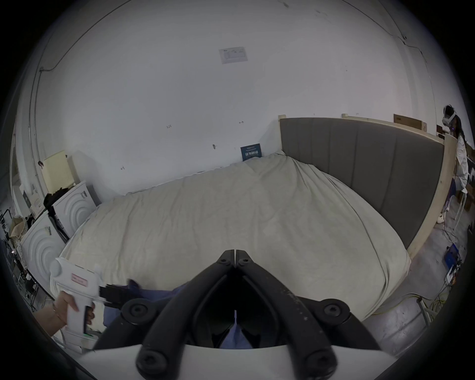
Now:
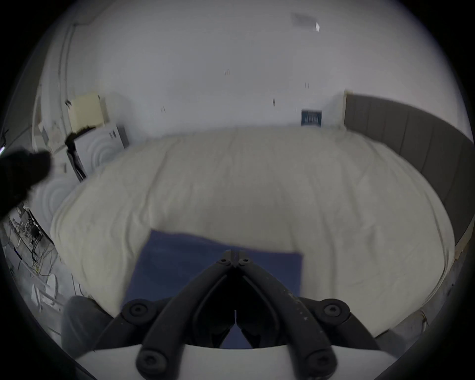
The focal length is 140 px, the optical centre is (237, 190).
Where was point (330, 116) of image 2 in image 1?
[269, 145]
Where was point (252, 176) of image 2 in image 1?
[181, 237]
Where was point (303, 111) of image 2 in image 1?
[242, 148]
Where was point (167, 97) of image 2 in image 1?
[124, 157]
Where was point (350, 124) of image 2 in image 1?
[286, 149]
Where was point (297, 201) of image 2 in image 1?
[206, 255]
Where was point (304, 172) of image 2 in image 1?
[218, 227]
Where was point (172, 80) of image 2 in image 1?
[125, 141]
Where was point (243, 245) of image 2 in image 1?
[171, 288]
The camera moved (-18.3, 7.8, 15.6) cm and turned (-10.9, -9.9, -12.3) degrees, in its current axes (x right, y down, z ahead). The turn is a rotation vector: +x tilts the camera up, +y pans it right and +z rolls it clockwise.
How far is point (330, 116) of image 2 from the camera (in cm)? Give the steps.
In image 1: (269, 145)
Lens distortion: too large to triangulate
Depth by eye: about 88.3 cm
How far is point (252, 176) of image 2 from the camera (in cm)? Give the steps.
In image 1: (181, 237)
Lens distortion: too large to triangulate
Depth by eye: about 37.0 cm
